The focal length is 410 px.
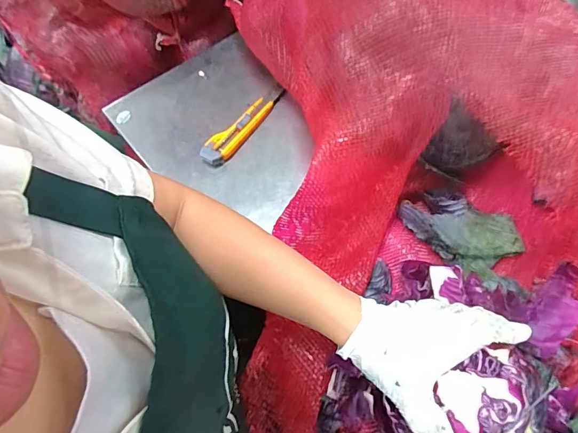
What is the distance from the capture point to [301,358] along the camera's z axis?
46.0cm

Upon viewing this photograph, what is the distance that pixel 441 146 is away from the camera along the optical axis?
48.9 centimetres

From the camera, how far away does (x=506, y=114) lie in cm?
42.0

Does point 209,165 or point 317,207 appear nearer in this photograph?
point 317,207

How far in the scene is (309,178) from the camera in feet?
1.490

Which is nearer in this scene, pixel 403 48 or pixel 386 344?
pixel 386 344

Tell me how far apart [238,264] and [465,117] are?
305 mm

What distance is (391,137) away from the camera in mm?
459

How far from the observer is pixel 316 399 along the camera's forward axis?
1.444 feet

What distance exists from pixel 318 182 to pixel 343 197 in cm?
3.5

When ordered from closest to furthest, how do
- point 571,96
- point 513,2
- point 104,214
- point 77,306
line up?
point 77,306 < point 104,214 < point 571,96 < point 513,2

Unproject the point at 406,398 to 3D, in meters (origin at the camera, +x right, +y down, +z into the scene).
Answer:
(0.100, 0.153, 0.339)

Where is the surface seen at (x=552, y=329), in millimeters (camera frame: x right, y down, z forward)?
(307, 132, 454)

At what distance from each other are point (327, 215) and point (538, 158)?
9.03 inches

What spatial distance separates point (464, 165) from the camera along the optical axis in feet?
1.679

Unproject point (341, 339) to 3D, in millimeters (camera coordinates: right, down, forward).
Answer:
(46, 107, 354)

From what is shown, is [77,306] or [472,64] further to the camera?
[472,64]

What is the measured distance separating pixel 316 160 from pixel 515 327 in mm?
257

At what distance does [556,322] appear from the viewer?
1.491 ft

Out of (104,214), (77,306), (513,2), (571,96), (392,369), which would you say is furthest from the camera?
(513,2)

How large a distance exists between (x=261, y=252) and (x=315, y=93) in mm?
229

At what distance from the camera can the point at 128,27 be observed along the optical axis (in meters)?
0.748

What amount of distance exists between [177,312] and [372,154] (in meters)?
0.270
